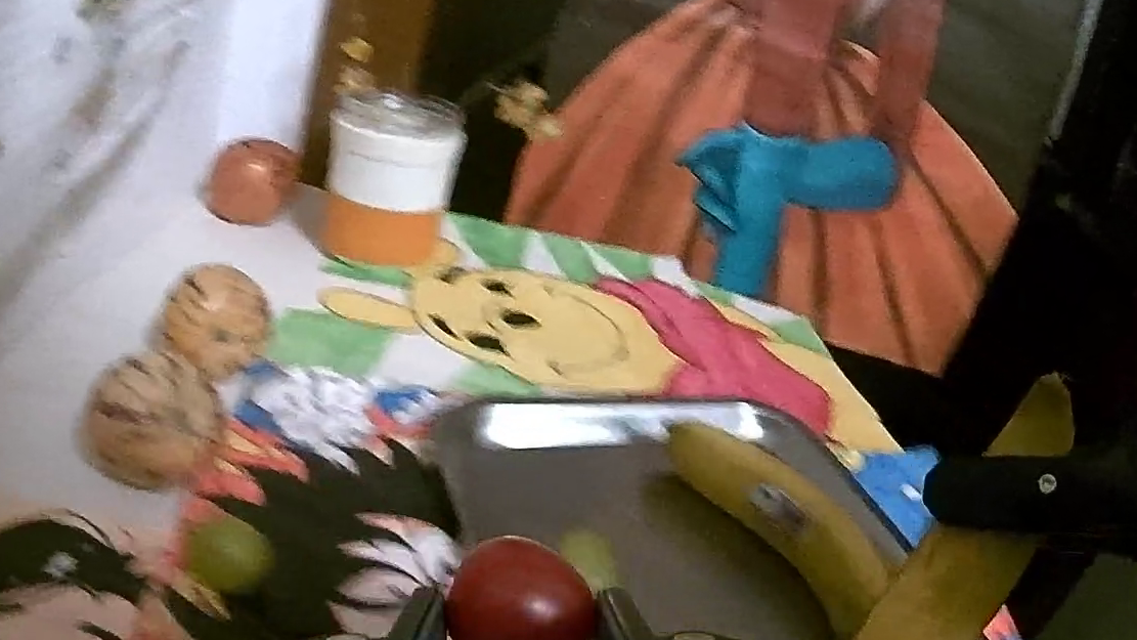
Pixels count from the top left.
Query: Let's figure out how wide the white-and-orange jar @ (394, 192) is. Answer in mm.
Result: 81 millimeters
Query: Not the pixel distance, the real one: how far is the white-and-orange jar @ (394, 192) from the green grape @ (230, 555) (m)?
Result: 0.292 meters
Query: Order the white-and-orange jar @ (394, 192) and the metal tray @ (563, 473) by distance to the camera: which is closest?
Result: The metal tray
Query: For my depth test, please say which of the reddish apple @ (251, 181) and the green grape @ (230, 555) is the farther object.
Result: The reddish apple
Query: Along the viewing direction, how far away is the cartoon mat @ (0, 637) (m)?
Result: 0.187 meters
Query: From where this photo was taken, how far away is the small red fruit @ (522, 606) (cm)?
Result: 13.7 centimeters
